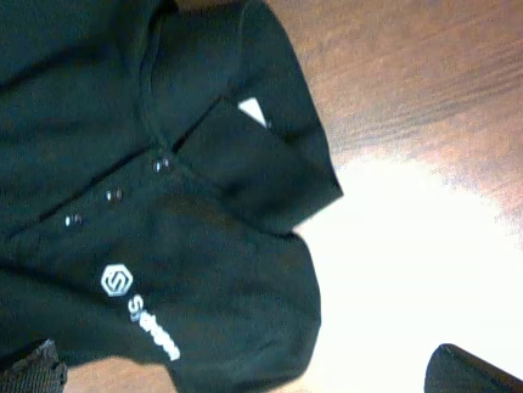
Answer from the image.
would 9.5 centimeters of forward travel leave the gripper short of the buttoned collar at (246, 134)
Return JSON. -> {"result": true}
